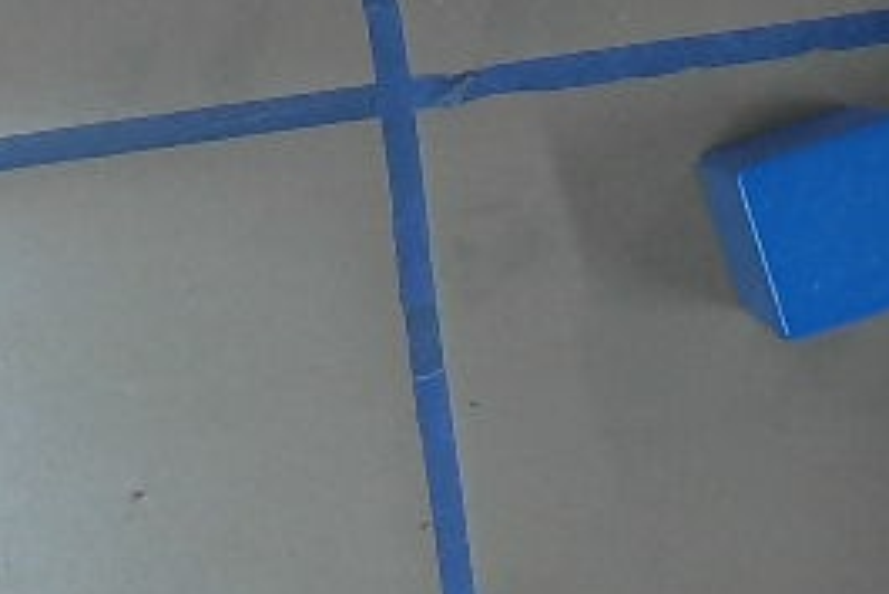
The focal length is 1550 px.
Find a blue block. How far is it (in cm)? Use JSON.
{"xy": [826, 206], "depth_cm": 40.9}
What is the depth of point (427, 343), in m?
0.469
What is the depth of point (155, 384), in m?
0.473
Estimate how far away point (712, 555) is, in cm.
47.6
